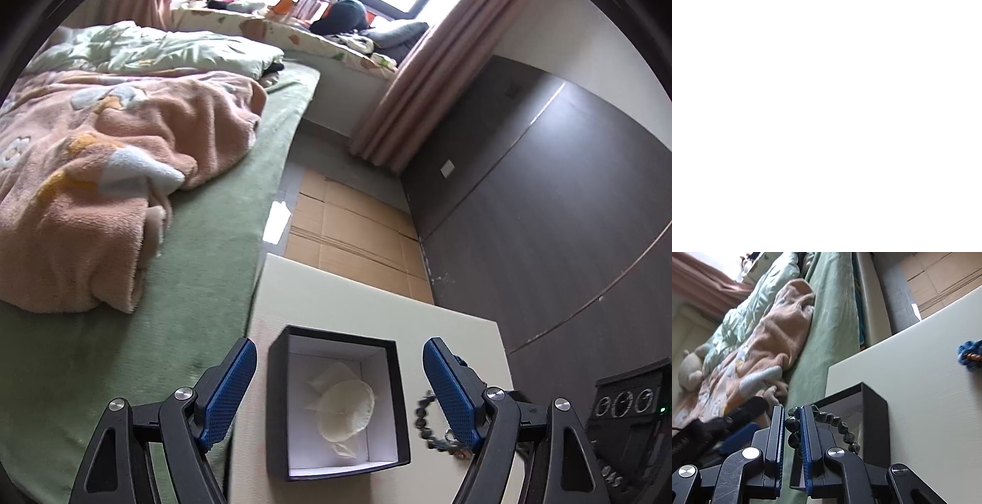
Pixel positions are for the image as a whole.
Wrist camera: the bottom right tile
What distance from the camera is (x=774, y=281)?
82.0 cm

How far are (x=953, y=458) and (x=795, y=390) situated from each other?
13.86 inches

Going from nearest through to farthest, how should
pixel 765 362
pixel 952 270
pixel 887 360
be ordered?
1. pixel 887 360
2. pixel 765 362
3. pixel 952 270

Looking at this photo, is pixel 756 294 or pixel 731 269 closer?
pixel 756 294

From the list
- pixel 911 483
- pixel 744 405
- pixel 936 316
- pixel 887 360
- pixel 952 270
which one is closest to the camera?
pixel 911 483

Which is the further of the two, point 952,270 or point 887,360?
point 952,270

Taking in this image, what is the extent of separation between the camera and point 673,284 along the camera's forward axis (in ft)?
5.444

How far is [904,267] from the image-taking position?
1.092 m

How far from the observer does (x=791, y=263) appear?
802 mm

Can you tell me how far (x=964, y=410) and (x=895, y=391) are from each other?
101 millimetres

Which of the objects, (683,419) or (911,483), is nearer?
(911,483)

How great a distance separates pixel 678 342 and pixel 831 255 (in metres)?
2.065

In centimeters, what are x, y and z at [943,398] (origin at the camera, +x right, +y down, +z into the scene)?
(13.3, 2.6, 21.0)

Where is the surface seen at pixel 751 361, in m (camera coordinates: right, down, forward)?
(-0.202, -0.043, 0.538)

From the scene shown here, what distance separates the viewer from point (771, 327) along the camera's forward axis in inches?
21.63

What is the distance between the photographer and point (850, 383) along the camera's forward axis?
339 mm

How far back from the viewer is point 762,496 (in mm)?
69

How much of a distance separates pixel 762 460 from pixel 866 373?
0.864 ft

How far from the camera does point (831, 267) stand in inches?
27.12

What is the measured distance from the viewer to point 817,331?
52.0 cm

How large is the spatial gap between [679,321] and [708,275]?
75.9cm

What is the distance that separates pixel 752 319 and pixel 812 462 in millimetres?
1012

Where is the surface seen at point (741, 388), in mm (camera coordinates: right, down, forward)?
(-192, 25, 442)
